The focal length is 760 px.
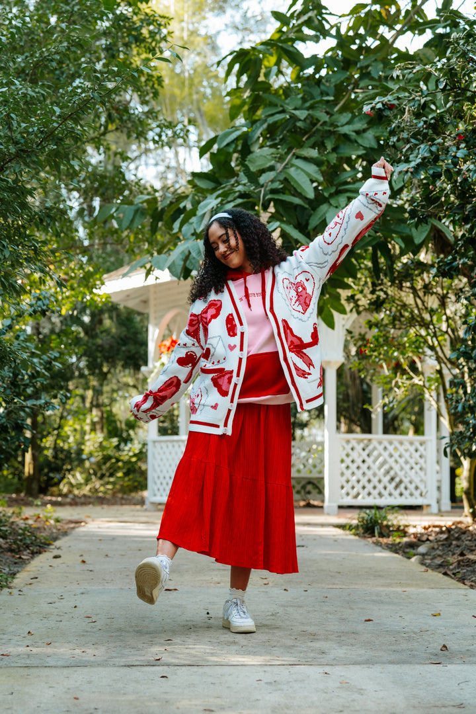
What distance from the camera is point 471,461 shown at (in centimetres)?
760

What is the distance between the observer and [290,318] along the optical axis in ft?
10.8

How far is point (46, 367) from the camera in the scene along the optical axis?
6.63 meters

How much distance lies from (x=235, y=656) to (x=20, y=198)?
240 centimetres

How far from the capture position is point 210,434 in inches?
128

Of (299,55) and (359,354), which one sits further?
(359,354)

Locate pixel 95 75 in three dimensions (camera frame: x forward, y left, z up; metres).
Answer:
(3.93, 0.73, 1.45)

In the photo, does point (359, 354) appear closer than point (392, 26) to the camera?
No

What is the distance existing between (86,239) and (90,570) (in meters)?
6.06

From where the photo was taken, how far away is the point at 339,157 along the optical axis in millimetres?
4754

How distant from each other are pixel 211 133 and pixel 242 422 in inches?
740

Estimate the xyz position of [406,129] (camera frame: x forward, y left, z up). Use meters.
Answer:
(4.16, -0.92, 1.24)

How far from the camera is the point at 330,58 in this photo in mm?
5016

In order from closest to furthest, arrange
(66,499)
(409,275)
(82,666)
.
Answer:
1. (82,666)
2. (409,275)
3. (66,499)

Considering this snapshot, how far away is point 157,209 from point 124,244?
537cm

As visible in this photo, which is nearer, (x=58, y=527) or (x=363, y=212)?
(x=363, y=212)

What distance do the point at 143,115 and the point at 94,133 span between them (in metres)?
1.07

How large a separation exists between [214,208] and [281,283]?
1300mm

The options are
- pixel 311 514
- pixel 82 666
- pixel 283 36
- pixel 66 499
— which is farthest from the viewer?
pixel 66 499

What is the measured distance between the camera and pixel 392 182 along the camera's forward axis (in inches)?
169

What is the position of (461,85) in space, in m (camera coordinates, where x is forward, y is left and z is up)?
(4.18, -1.22, 1.49)

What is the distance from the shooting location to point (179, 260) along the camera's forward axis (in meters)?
4.38

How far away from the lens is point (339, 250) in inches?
133
